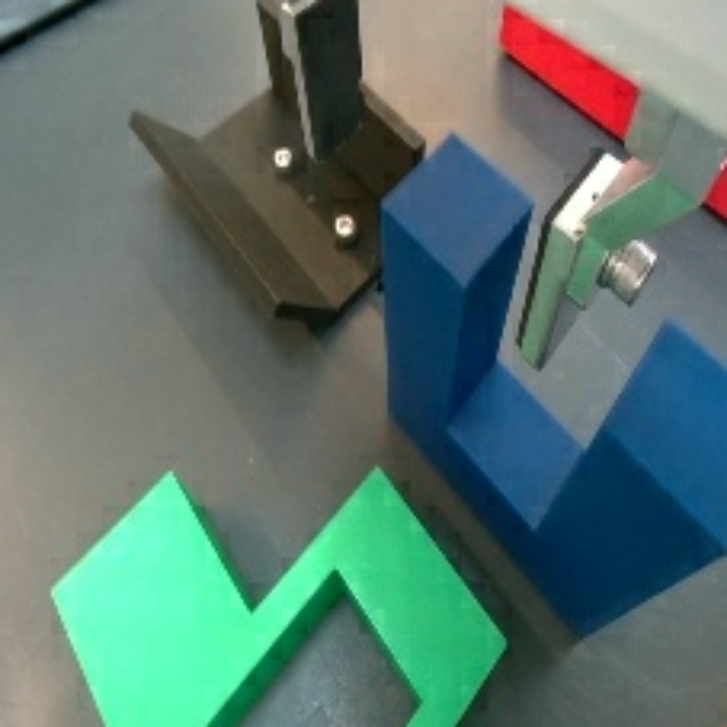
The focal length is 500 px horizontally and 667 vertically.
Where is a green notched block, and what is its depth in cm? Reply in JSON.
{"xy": [168, 642], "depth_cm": 15.5}
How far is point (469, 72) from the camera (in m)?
0.313
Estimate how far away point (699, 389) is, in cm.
11.3
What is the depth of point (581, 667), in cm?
17.9
